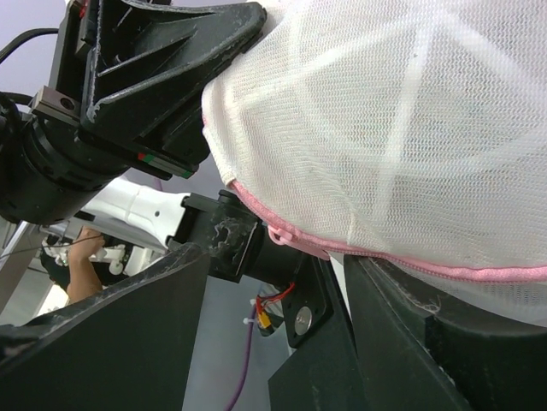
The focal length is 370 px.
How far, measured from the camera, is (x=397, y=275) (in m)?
0.104

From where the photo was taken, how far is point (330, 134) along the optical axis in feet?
0.375

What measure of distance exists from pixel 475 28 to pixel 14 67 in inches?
26.29

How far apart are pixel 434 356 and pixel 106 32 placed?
0.192 m

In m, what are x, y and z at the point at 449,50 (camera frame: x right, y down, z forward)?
(0.045, -0.040, 0.094)

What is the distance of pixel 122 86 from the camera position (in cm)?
16.4

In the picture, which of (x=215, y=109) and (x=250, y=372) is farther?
(x=250, y=372)

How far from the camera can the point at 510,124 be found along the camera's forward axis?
0.090 meters

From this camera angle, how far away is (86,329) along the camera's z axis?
65mm

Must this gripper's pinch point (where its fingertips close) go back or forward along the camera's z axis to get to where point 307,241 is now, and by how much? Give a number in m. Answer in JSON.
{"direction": "back", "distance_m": 0.020}

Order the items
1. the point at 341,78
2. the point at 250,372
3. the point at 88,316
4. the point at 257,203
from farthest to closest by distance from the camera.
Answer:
the point at 250,372
the point at 257,203
the point at 341,78
the point at 88,316

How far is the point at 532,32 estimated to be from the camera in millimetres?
86

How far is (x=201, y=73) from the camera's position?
0.142 meters

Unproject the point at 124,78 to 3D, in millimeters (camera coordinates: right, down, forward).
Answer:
(-65, -55, 162)

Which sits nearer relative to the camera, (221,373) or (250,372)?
(250,372)

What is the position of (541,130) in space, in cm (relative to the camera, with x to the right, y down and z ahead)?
(6.5, -1.8, 8.7)

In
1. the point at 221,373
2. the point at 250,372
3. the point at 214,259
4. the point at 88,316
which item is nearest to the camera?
the point at 88,316

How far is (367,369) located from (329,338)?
25.6cm

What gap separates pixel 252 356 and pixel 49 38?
0.536 m

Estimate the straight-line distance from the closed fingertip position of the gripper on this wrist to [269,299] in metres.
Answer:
0.316

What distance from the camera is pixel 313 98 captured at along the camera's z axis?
11.6 cm

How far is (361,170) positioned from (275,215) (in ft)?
0.113

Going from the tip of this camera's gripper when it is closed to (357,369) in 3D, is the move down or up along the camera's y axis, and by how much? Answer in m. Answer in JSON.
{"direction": "down", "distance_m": 0.118}

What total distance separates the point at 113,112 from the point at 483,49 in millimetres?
131

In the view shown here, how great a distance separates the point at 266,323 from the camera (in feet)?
1.486

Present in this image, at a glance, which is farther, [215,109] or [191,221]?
[191,221]

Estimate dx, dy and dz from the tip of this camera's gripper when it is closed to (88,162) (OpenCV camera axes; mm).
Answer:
(-103, -42, 57)
